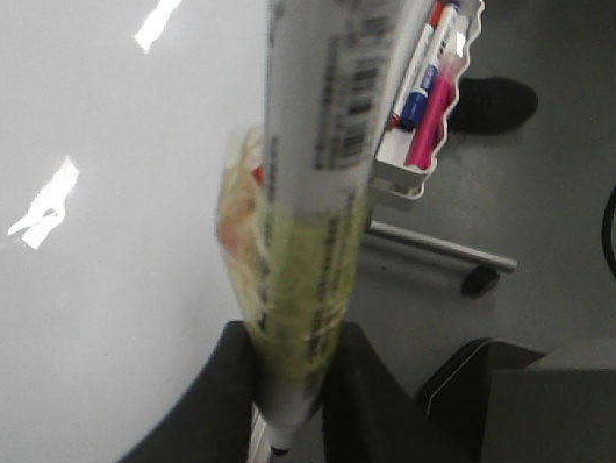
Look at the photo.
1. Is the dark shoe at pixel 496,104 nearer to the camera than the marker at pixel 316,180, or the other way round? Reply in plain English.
The marker.
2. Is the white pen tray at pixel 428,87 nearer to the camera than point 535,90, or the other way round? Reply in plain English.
The white pen tray at pixel 428,87.
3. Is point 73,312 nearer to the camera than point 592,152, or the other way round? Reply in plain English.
Point 73,312.
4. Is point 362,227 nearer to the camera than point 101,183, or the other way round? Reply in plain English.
Point 362,227.
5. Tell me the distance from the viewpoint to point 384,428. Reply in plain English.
Roughly 7.8 centimeters.
